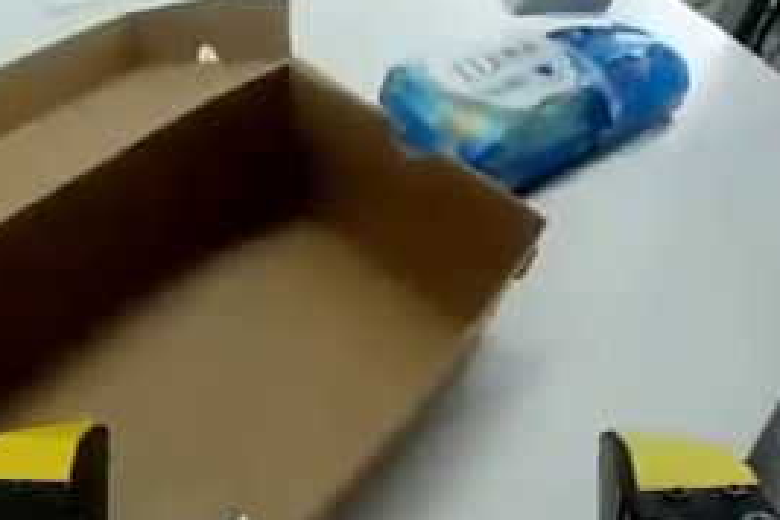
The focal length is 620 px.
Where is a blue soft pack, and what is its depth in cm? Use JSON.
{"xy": [524, 109], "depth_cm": 36.0}
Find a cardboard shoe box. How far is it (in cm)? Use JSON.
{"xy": [159, 235], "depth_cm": 29.3}
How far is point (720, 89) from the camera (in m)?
0.576
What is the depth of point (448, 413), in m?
0.281
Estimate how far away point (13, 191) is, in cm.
23.9
